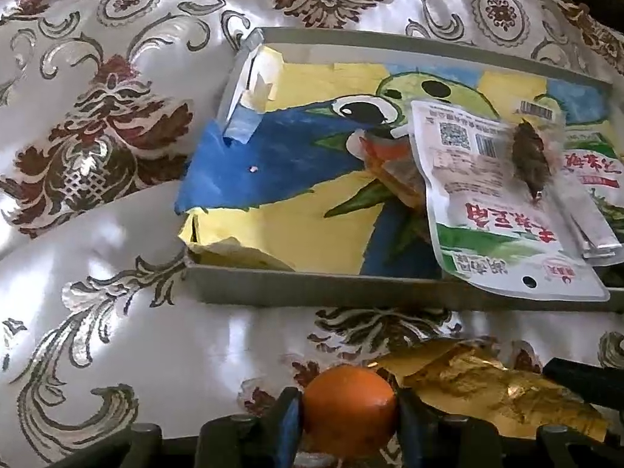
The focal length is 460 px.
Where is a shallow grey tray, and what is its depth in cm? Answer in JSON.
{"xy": [211, 284], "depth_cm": 21.6}
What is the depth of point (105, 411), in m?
0.167
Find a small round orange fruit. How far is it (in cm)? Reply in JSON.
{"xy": [349, 407], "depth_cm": 13.6}
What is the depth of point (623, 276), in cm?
23.0
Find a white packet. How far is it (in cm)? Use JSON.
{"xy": [497, 240], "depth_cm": 22.0}
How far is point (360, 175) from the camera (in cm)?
29.0
